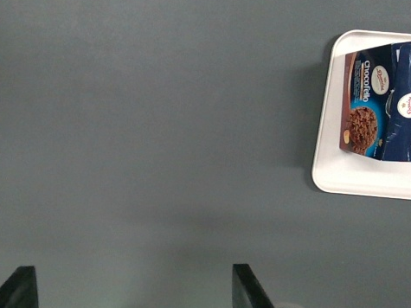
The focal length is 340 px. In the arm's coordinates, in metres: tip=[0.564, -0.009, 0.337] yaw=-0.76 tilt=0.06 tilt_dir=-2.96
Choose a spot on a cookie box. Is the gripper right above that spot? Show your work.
Cookie box: at (385, 101)
Where the gripper would land: (156, 136)
Error right in the image ≈ 0.297 m
Error up in the image ≈ 0.062 m
Image right, in the arm's axes = (cos(yaw), sin(yaw)) = (cos(-0.76), sin(-0.76)) = (0.725, -0.689)
Image up, in the arm's axes = (-sin(yaw), cos(yaw)) = (0.689, 0.725)
Move = error right * image right + error up * image up = 0.297 * (0.725, -0.689) + 0.062 * (0.689, 0.725) = (0.258, -0.160) m
Goal = tip + move = (0.564, -0.009) + (0.258, -0.160) = (0.822, -0.169) m
Length of the move = sqrt(0.258^2 + (-0.160)^2) = 0.304 m
Lined up (within 0.02 m)? 0.304 >= 0.02, so no
